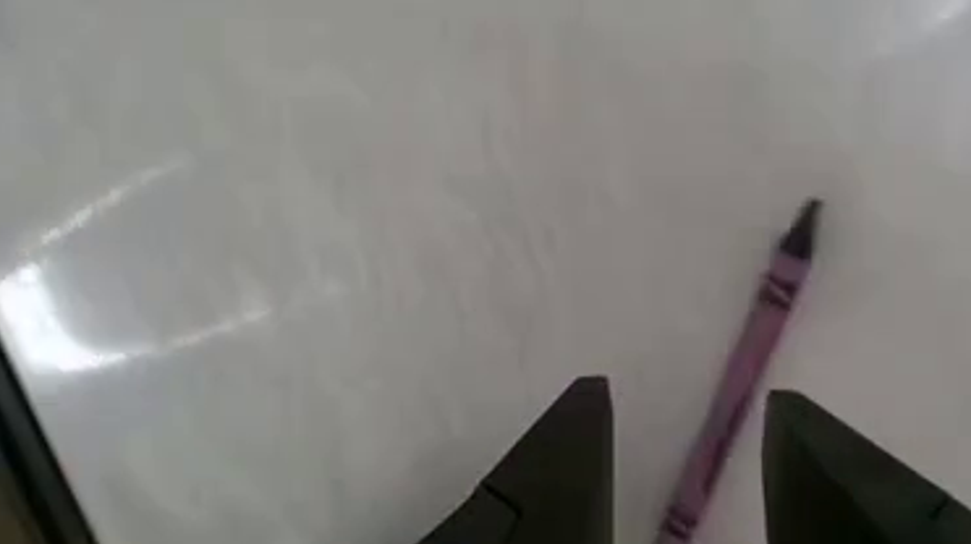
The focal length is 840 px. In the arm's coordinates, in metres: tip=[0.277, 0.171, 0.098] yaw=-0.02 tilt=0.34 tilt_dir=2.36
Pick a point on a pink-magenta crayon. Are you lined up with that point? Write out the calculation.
Pink-magenta crayon: pixel (791, 262)
Spot straight below the gripper: (752, 318)
Offset right in the image ≈ 0.009 m
Offset up in the image ≈ 0.013 m
Image right, in the arm's axes = (cos(yaw), sin(yaw)) = (cos(-0.02), sin(-0.02)) = (1.000, -0.020)
Image up, in the arm's axes = (-sin(yaw), cos(yaw)) = (0.020, 1.000)
Move = offset right × image right + offset up × image up = 0.009 × (1.000, -0.020) + 0.013 × (0.020, 1.000) = (0.009, 0.013) m
New position = tip + move = (0.277, 0.171) + (0.009, 0.013) = (0.286, 0.184) m
Length of the move = √(0.009² + 0.013²) = 0.016 m
Lined up (within 0.02 m)? 0.016 < 0.02, so yes
